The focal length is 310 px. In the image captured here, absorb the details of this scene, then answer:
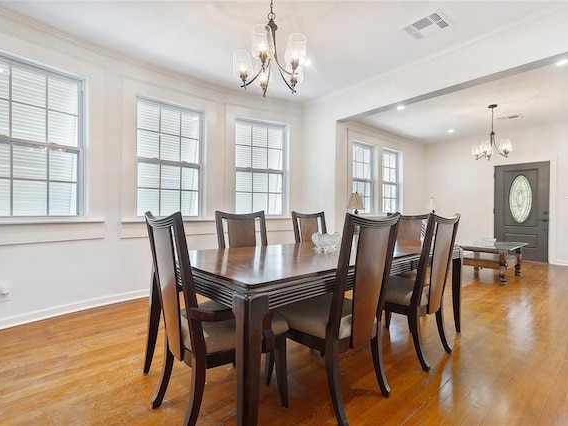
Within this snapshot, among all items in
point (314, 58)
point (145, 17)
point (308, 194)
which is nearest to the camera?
point (145, 17)

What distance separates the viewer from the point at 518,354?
2.28 metres

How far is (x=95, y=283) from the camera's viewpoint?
3339 mm

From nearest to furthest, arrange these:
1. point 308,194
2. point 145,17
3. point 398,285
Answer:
point 398,285 < point 145,17 < point 308,194

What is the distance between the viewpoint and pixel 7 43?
276 centimetres

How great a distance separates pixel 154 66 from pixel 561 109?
6.27 m

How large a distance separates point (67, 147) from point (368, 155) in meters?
5.19

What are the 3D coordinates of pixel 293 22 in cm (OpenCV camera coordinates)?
(9, -174, 285)

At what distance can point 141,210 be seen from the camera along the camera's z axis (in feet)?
12.3

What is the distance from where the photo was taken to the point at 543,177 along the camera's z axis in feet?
20.1

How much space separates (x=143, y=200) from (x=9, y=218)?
49.0 inches

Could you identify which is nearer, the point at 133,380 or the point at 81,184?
the point at 133,380

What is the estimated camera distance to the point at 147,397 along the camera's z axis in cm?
175

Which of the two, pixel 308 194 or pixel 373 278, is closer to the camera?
pixel 373 278

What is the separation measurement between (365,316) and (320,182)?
3403mm

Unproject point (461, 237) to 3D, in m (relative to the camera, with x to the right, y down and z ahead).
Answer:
(4.23, 0.58, 7.40)

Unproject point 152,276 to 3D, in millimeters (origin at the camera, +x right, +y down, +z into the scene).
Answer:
(-807, 390, 1913)

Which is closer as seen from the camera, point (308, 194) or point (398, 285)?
point (398, 285)

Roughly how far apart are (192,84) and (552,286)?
5.58m

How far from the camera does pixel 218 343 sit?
1.46 m

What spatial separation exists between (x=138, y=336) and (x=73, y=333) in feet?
1.88

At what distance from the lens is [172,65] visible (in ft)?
12.2

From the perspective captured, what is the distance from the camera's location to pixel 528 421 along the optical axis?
1568mm
